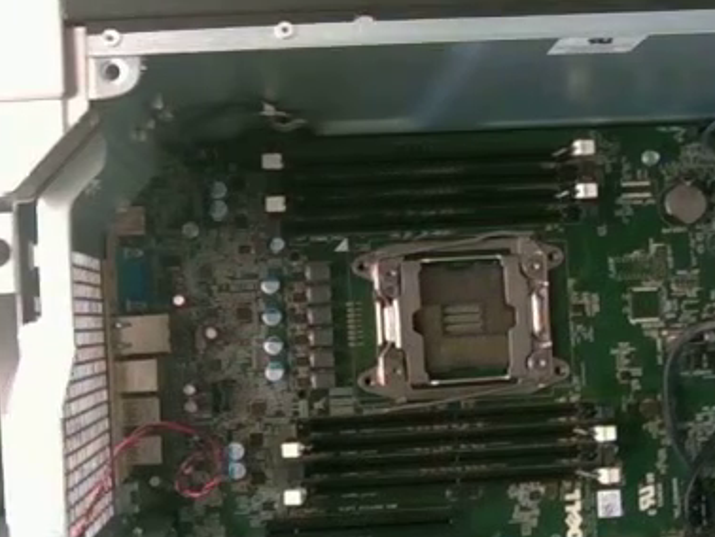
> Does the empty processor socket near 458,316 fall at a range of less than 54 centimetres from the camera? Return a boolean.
true
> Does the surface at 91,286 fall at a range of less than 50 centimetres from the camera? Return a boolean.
true
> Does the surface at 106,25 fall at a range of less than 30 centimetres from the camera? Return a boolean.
true
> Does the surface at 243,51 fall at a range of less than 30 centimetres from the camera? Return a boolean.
true
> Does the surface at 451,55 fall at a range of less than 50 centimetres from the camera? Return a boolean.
true
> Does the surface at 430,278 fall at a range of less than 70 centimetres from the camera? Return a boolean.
true
